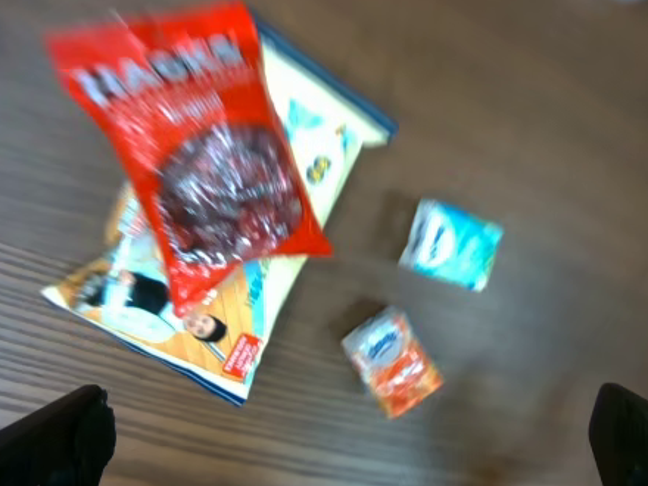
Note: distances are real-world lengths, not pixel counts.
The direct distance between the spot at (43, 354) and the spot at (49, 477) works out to 11 in.
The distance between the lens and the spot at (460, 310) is 16 in.
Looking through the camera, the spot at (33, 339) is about 12 in away.
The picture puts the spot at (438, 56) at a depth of 14 in.
